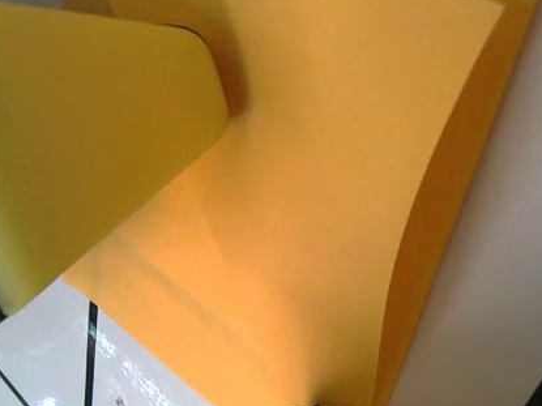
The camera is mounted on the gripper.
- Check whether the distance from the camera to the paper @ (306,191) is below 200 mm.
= yes
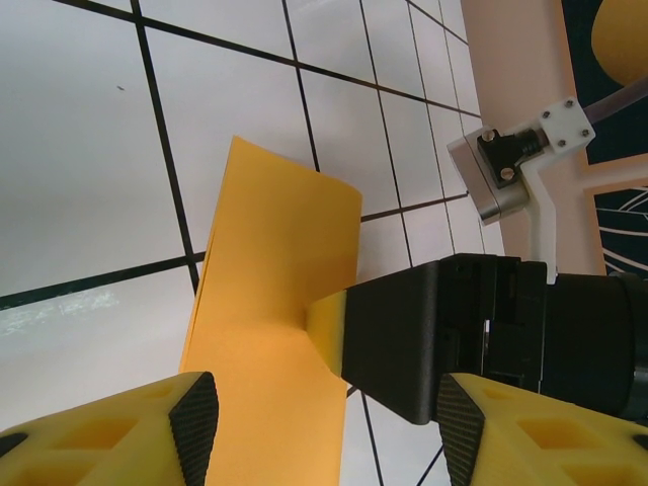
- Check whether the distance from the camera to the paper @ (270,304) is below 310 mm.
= yes
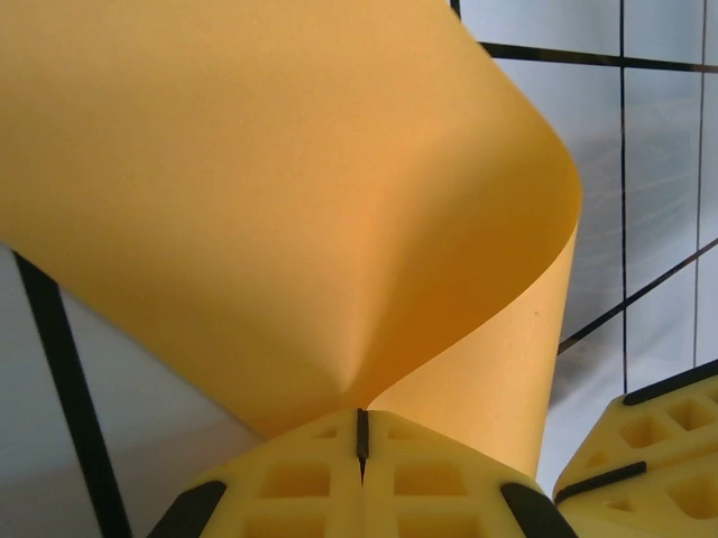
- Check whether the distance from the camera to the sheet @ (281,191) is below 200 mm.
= yes
